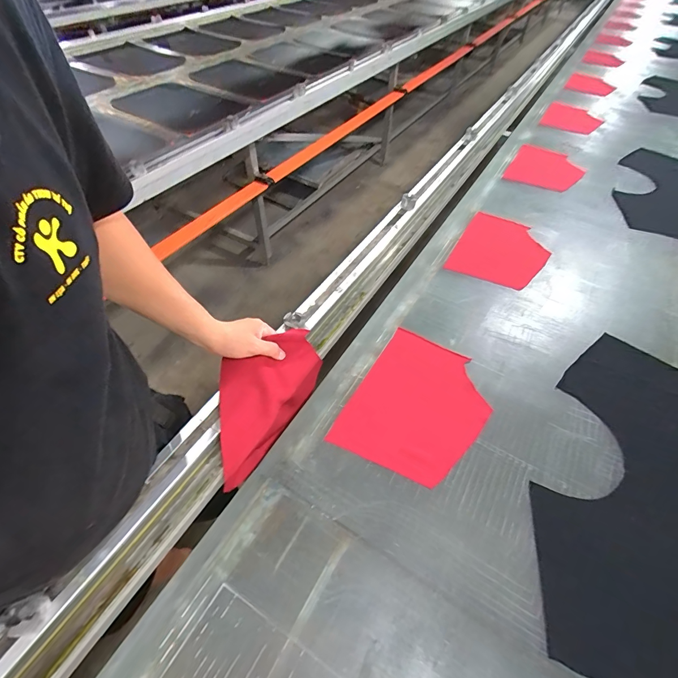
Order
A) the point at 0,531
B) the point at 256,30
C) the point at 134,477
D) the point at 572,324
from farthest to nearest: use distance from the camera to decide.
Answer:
1. the point at 256,30
2. the point at 572,324
3. the point at 134,477
4. the point at 0,531

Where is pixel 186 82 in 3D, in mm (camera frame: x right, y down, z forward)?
(-657, -1102, 1559)

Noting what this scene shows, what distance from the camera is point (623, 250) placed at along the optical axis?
95.7 cm

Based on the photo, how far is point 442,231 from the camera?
991 mm

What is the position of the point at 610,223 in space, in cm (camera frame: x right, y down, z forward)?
(79.2, -33.8, 105.7)

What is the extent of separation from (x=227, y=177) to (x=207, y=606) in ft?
8.303

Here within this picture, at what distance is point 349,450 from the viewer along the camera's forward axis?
566 mm

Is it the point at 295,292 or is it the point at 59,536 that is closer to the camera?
the point at 59,536

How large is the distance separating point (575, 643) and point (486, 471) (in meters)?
0.209

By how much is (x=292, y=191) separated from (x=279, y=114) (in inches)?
39.76

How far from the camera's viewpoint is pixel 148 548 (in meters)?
0.471

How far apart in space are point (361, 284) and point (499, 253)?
511 millimetres

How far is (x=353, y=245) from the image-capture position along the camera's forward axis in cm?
208.9

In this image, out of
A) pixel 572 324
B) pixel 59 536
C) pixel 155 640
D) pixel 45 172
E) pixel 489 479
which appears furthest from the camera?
pixel 572 324

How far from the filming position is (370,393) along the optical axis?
0.642 metres

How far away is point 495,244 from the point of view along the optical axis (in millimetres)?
1049

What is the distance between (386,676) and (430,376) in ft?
1.381

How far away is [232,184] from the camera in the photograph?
245.7 cm

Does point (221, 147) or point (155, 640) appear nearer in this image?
point (155, 640)

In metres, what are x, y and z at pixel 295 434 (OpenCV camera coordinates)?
(-0.071, 0.153, 0.583)

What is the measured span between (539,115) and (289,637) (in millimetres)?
2032

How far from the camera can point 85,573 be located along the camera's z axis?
1.396 ft

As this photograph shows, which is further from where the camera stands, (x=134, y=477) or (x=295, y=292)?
(x=295, y=292)
